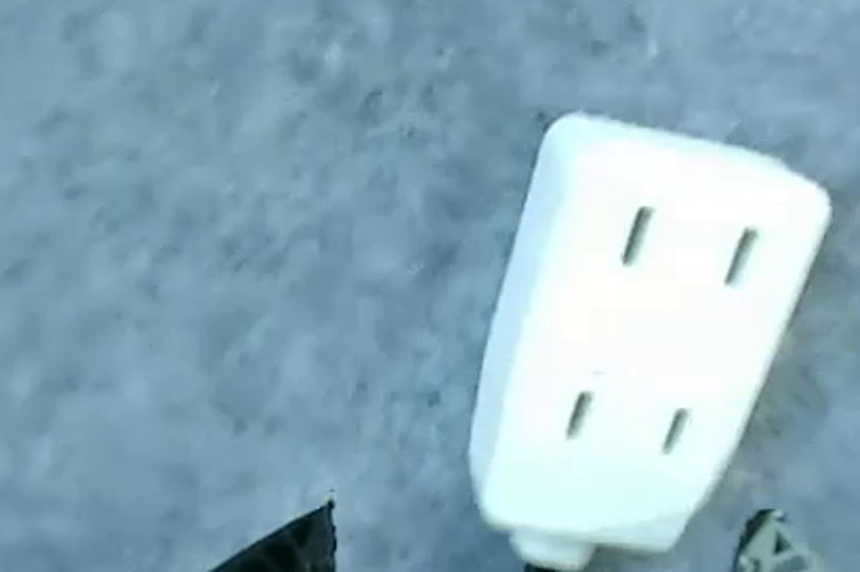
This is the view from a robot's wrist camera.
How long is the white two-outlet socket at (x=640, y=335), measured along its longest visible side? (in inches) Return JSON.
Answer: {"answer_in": 2.3}
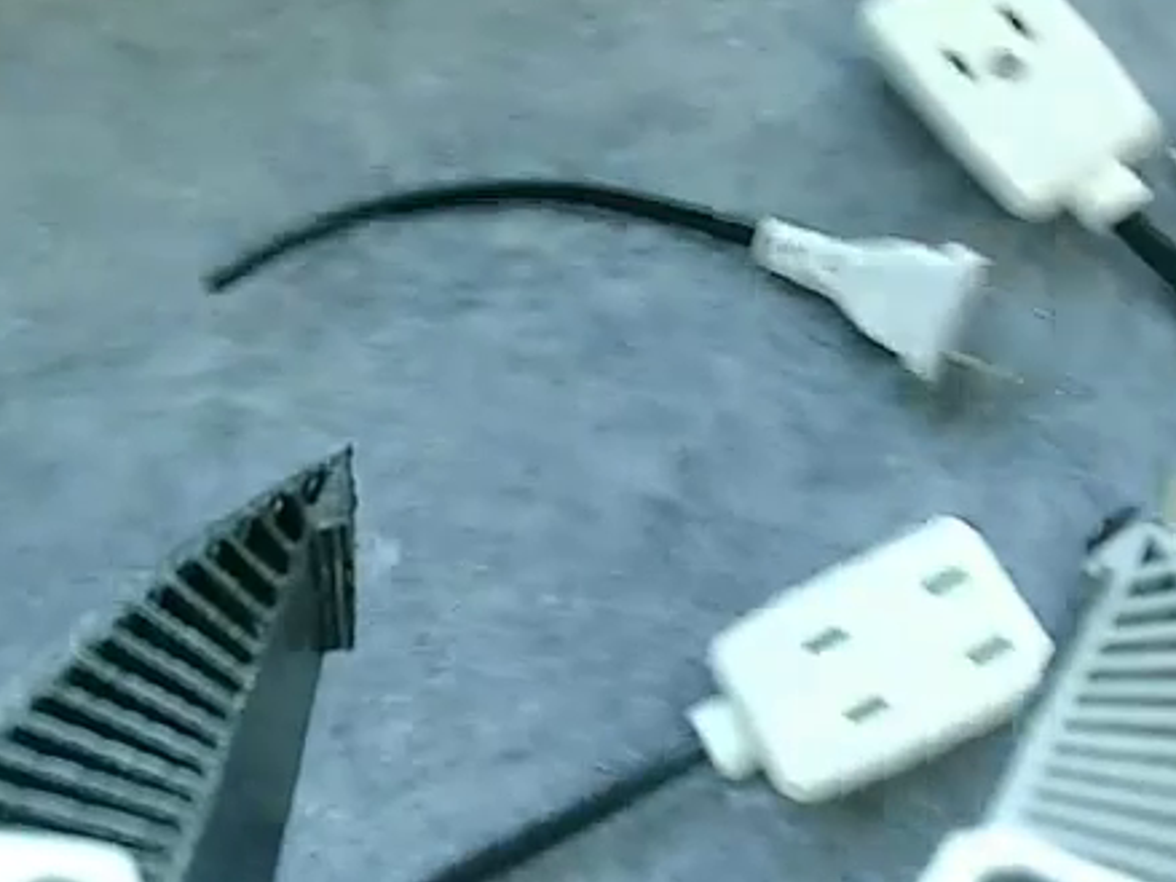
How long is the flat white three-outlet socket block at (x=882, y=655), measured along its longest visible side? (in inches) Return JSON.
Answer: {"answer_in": 2.2}
